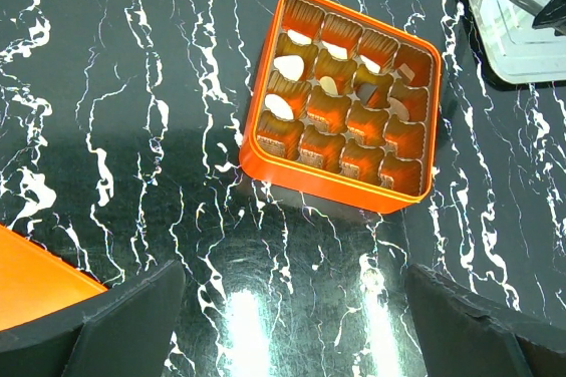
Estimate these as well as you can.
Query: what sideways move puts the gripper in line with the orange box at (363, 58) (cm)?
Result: From here, 7.1 cm right.
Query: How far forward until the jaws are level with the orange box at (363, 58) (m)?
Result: Around 0.338 m forward.
